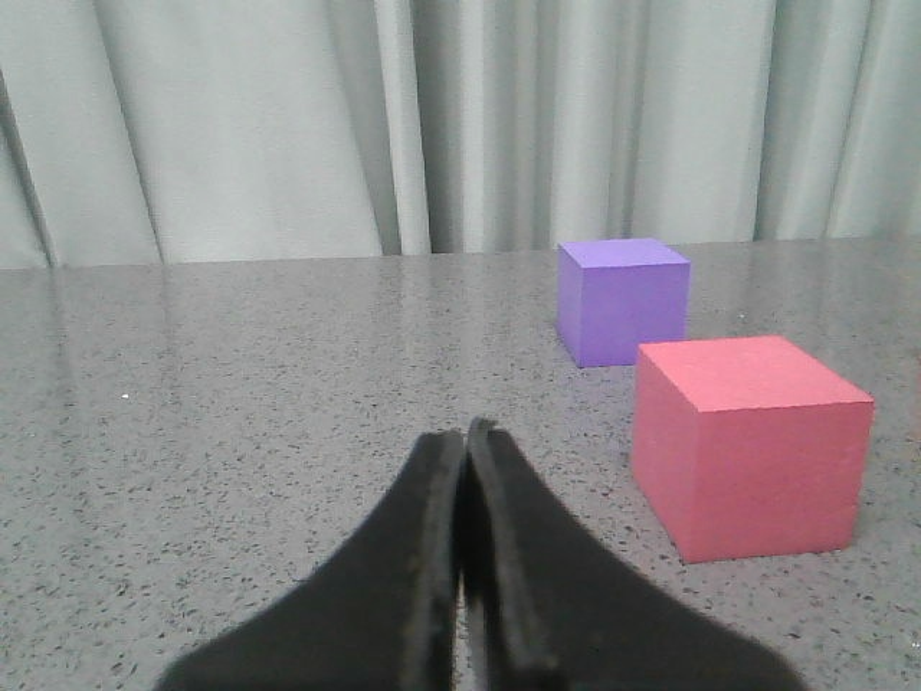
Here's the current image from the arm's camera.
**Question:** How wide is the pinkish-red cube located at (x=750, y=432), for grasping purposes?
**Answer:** ~3.4 in

